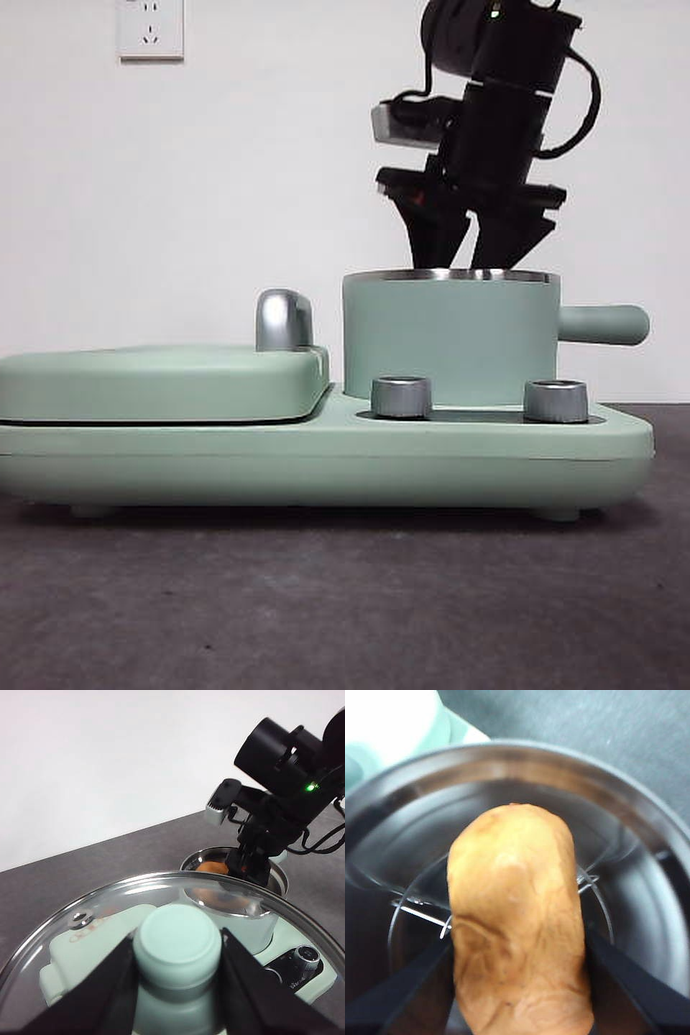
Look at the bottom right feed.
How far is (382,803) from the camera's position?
105 mm

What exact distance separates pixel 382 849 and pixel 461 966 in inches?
2.02

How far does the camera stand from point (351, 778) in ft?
0.50

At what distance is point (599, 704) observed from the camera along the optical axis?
0.26 meters

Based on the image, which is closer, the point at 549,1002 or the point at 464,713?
the point at 549,1002

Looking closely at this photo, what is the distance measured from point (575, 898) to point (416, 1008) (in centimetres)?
5.9

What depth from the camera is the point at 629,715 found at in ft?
0.85

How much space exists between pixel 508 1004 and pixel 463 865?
0.05 meters

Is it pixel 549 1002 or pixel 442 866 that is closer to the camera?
pixel 549 1002

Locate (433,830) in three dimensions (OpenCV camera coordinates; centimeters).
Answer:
(-3.3, -1.3, 12.6)

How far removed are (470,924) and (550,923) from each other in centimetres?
2.6

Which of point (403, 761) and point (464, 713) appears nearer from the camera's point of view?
point (403, 761)

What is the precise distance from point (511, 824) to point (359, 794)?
0.159ft

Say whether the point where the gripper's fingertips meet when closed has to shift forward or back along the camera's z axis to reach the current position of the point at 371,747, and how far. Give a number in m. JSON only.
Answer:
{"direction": "forward", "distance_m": 0.038}

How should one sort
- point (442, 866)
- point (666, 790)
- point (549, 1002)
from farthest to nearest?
point (666, 790) > point (442, 866) > point (549, 1002)

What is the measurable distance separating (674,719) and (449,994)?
0.27 meters

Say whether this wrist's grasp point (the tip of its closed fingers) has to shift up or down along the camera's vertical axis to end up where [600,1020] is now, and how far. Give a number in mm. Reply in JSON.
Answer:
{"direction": "down", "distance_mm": 18}

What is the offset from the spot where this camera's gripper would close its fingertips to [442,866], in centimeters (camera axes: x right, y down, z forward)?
(-3.7, -2.7, 2.9)

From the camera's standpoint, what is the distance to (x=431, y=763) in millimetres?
104

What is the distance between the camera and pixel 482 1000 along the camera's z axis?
10.1cm

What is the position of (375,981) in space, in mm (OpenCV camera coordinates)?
(-61, 51, 141)

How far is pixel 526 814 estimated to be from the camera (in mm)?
115

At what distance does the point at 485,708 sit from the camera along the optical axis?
10.15 inches

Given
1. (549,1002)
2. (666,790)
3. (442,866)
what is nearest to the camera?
(549,1002)

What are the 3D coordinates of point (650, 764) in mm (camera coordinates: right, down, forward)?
(105, -78, 256)

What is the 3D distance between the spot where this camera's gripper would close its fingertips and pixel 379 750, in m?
0.12

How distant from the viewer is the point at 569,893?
0.358ft
